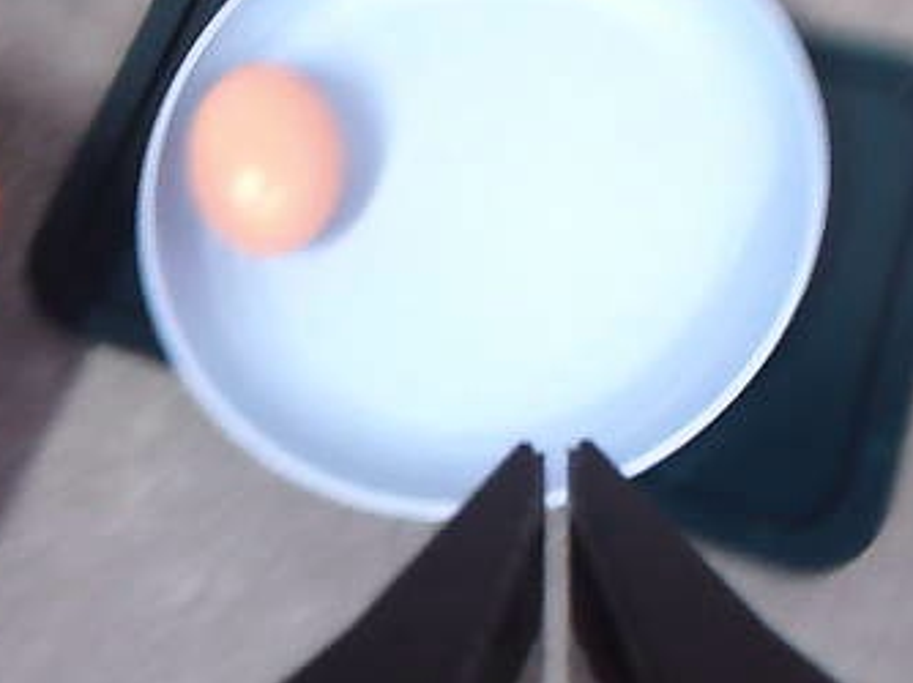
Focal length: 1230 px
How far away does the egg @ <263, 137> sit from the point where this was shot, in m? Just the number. 0.347
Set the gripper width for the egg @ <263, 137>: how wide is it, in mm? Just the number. 42
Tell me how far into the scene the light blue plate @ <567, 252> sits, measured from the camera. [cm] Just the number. 36.9
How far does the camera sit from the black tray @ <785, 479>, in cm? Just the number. 34.5
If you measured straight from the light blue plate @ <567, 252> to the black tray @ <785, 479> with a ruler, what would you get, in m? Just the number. 0.090
